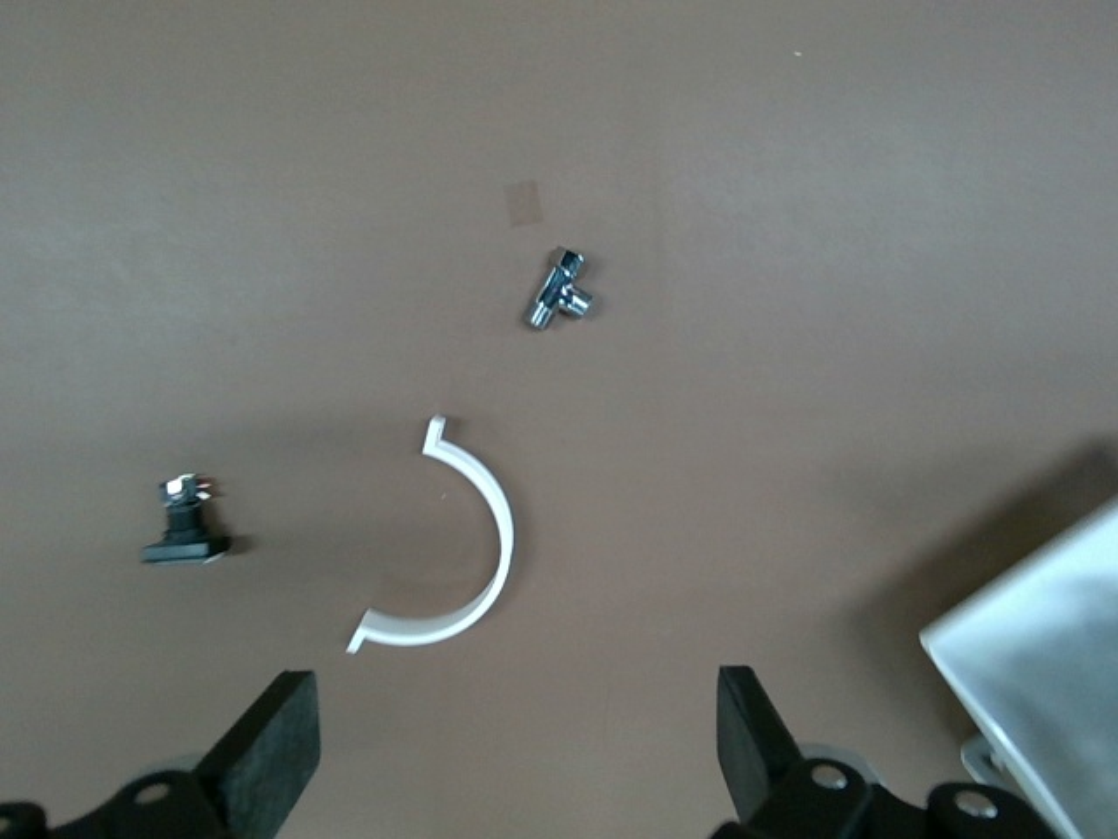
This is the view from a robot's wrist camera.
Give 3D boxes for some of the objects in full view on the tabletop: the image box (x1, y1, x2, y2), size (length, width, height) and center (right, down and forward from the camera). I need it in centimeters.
black plastic part: [141, 500, 231, 565], [5.7, 4.2, 2.4], [-28.0, 8.3, 50.9] cm
white curved plastic piece: [348, 416, 514, 654], [18.9, 9.6, 1.5], [-8.5, 10.4, 51.8] cm

